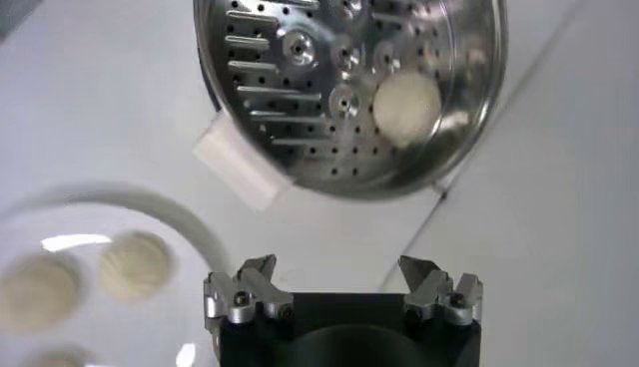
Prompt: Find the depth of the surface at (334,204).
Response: 50.3 cm

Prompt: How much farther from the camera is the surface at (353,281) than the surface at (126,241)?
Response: 10.8 cm

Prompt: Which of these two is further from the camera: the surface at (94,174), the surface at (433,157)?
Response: The surface at (94,174)

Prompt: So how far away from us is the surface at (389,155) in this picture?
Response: 35.9 cm

